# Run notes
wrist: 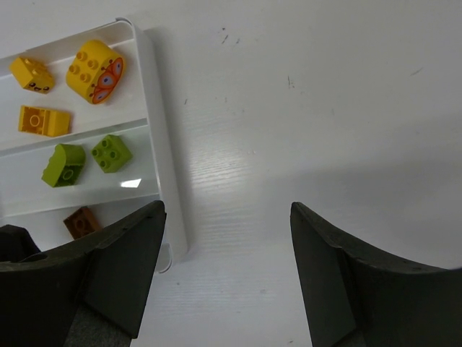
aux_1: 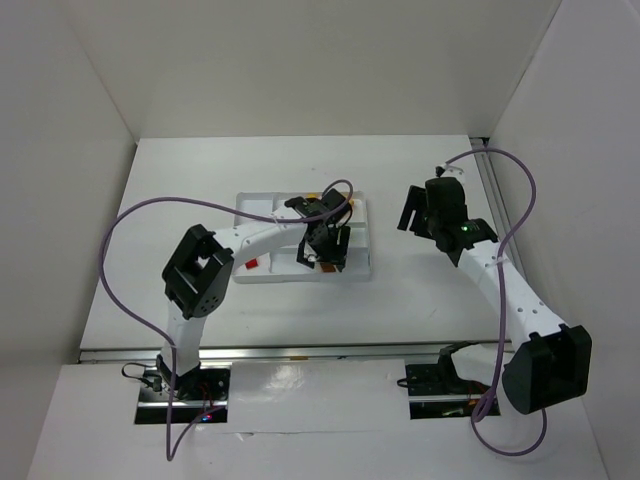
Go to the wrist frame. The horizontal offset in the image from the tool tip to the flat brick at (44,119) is 8.6in to the left.
